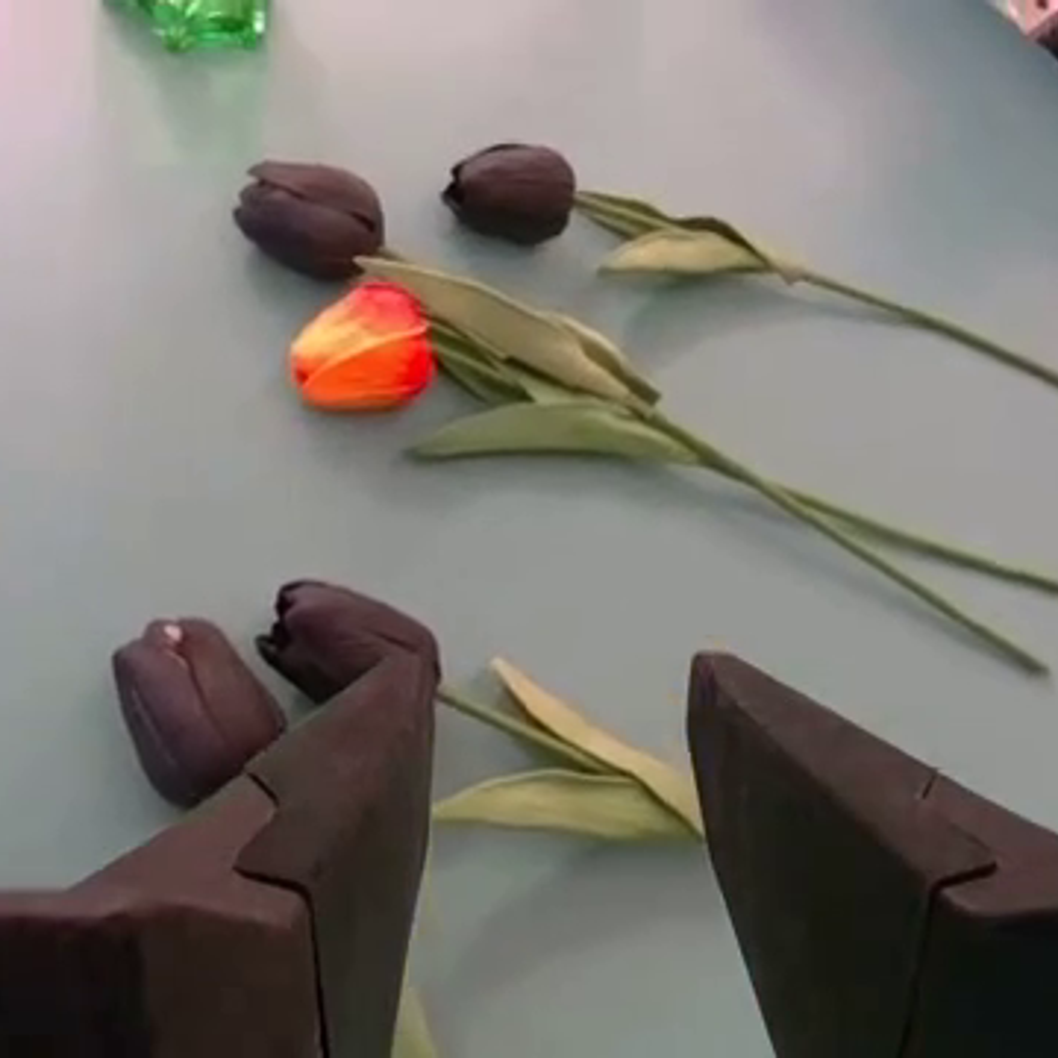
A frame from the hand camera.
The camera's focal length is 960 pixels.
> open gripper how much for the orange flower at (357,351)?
4.1 centimetres
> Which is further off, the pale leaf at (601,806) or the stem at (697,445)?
The stem
